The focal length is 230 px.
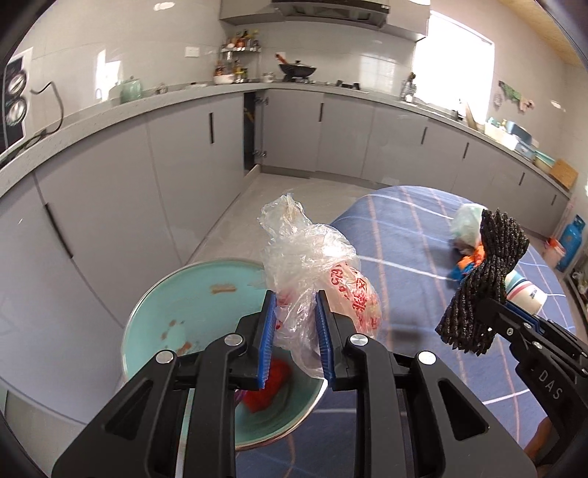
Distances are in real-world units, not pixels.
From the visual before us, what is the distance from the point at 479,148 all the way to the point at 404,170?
76.1 cm

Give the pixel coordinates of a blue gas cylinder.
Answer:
(572, 243)

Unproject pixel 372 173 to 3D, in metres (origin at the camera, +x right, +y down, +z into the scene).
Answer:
(0.641, -0.557, 1.726)

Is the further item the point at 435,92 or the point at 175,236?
the point at 435,92

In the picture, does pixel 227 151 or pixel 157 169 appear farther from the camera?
pixel 227 151

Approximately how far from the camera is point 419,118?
133.2 cm

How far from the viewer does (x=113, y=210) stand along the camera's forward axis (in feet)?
1.545

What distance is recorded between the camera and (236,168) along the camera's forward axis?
1314mm

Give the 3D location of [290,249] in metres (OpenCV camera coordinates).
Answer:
(-0.003, 0.004, 0.129)

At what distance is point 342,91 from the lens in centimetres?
134.7

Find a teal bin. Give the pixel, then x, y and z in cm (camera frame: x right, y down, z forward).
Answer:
[165,294], at (-16.2, 6.7, 24.7)

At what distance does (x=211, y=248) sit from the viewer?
113.5cm

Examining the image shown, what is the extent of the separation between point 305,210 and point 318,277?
1.403 m

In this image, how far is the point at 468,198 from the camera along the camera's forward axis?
1.619 m

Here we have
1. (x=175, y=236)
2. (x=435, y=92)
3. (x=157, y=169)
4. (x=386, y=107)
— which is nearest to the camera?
(x=157, y=169)

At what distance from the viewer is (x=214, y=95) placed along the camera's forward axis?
81.9 centimetres

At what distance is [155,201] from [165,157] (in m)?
0.154

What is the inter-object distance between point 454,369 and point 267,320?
0.204 meters

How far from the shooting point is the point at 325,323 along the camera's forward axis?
9.2cm
